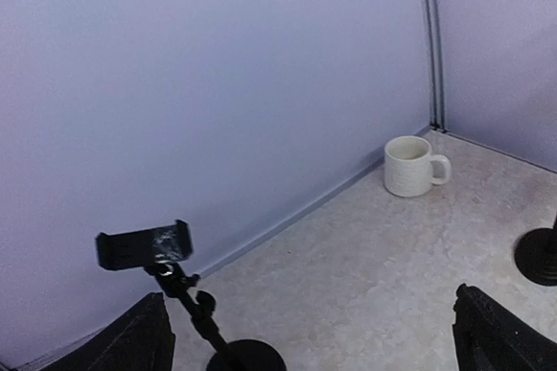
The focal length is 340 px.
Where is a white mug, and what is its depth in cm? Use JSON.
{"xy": [412, 175], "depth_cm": 60.7}
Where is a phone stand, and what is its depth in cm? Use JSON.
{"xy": [546, 255], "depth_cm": 41.0}
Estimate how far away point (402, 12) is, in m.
0.706
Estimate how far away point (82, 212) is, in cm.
42.8
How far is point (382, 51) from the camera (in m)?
0.701
